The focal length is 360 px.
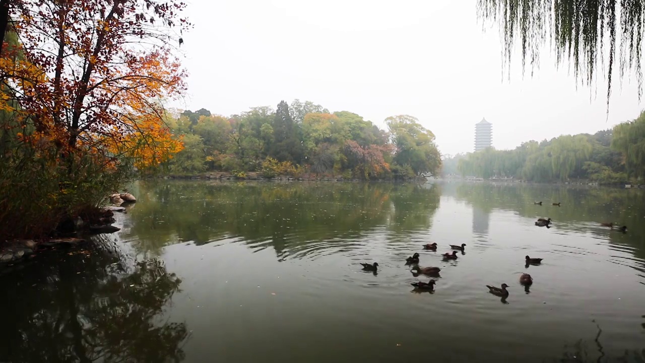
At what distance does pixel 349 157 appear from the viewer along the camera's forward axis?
182ft

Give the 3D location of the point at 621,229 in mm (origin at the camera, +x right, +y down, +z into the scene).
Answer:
(9795, 1576, 11945)

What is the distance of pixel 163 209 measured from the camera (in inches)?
628

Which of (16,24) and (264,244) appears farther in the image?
(264,244)

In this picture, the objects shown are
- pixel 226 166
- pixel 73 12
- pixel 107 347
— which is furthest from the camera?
pixel 226 166

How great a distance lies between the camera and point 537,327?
472 cm

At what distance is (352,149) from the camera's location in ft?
177

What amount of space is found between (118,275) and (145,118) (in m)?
6.15

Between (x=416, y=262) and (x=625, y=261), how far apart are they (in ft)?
15.9

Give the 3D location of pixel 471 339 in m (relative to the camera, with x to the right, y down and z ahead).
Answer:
(1.80, 1.90, 4.39)

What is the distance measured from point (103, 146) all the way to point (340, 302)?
815cm

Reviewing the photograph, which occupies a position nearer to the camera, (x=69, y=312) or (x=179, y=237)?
(x=69, y=312)

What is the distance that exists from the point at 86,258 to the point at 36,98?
145 inches

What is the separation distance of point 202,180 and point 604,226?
41899 mm

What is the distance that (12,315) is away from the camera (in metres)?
4.89

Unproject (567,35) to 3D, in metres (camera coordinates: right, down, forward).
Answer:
(2.89, -1.72, 4.29)

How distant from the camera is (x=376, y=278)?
6.70 m

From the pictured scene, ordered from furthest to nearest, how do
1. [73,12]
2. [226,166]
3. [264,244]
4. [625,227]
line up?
[226,166] → [625,227] → [264,244] → [73,12]

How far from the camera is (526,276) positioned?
6535 mm

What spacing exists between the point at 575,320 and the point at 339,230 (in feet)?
23.1

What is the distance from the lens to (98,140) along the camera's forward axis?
9.22m

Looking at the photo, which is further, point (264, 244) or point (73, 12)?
point (264, 244)

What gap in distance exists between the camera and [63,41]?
5891mm
